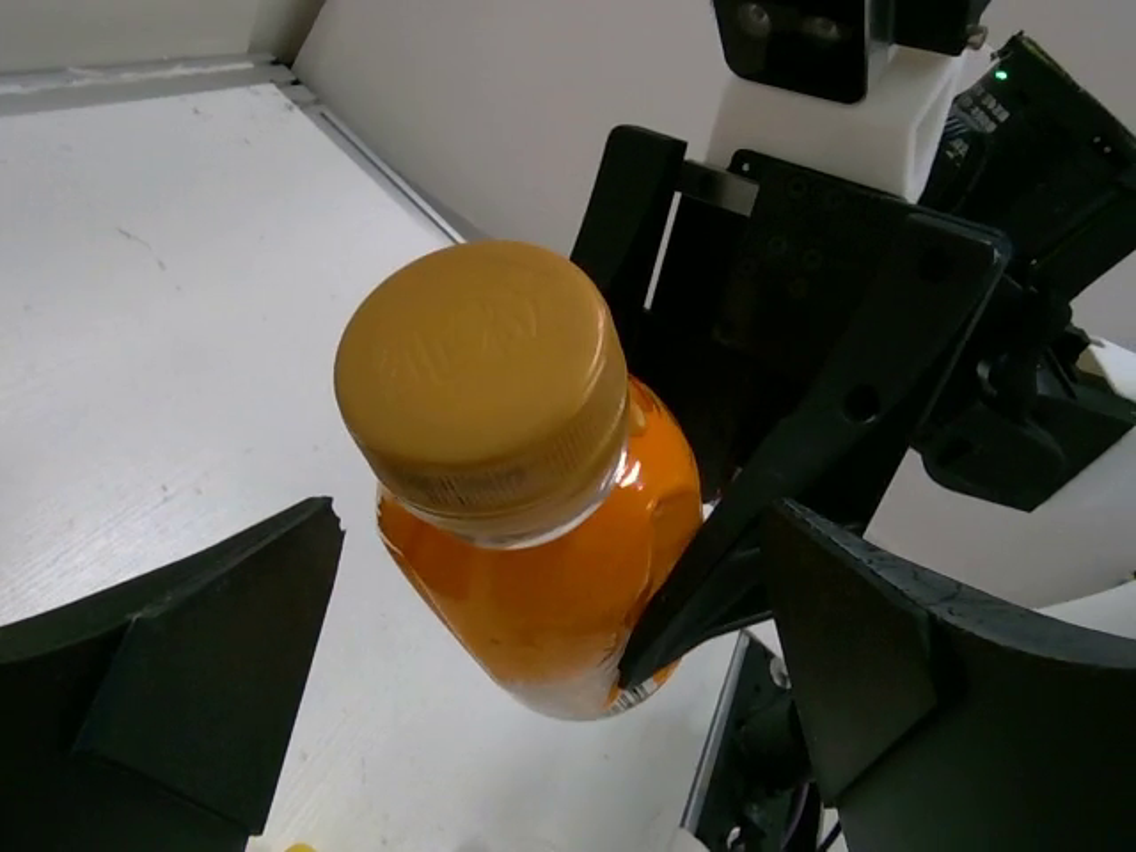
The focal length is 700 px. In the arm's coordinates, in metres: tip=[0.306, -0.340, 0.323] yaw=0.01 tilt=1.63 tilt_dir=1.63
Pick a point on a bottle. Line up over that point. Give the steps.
Bottle: pixel (542, 506)
Where the gripper would land: (219, 829)
Error right in the picture: about -0.018 m (measured parallel to the ground, though from here the point appears right of the landing spot)
Error up in the picture: about -0.028 m (measured parallel to the ground, though from here the point appears above the landing spot)
Picture right, in the arm's axes = (cos(yaw), sin(yaw)) = (cos(0.01), sin(0.01)) = (1.000, 0.010)
Picture up, in the arm's axes = (-sin(yaw), cos(yaw)) = (-0.010, 1.000)
Move = error right * picture right + error up * picture up = -0.018 * (1.000, 0.010) + (-0.028) * (-0.010, 1.000) = (-0.018, -0.028) m
New position = tip + move = (0.306, -0.340) + (-0.018, -0.028) = (0.288, -0.368) m
Distance to move = sqrt((-0.018)^2 + (-0.028)^2) = 0.033 m
Lined up already (within 0.02 m)? 0.033 >= 0.02, so no
